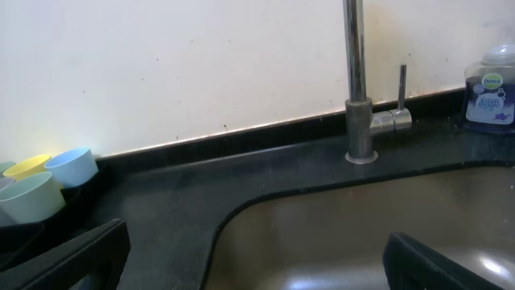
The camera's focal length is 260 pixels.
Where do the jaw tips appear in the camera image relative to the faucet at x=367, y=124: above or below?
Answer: below
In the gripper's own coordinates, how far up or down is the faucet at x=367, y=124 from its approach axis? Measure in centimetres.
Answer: down 7.2 cm
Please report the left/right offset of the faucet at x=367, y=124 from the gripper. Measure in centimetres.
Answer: right 15.3 cm
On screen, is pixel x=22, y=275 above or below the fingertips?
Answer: below
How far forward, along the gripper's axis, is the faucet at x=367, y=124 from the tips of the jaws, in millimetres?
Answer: roughly 279 mm
